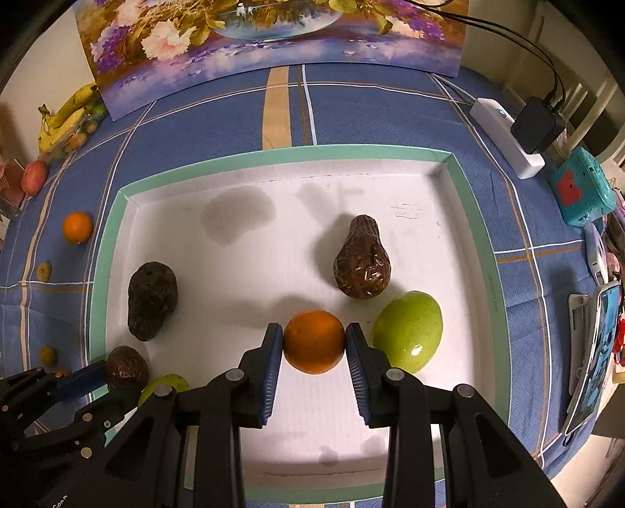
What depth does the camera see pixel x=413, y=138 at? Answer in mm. 190 mm.
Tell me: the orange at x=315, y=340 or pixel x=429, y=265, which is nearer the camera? The orange at x=315, y=340.
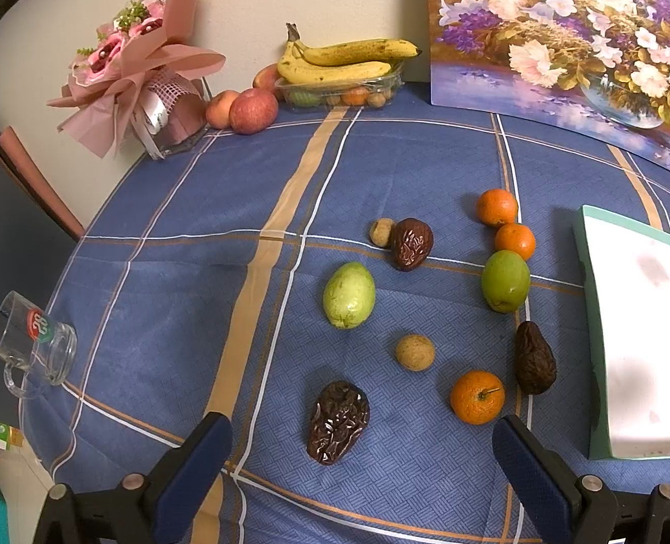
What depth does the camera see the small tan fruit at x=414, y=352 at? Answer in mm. 198 mm.
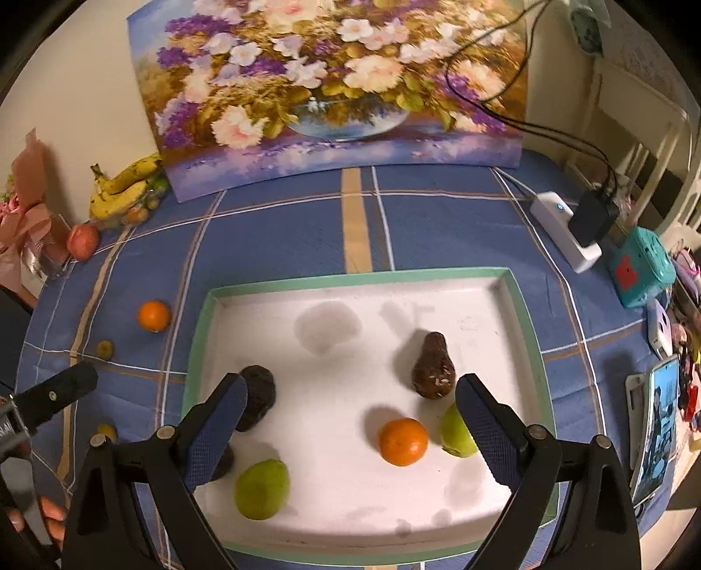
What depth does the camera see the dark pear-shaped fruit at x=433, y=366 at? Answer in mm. 181 mm.
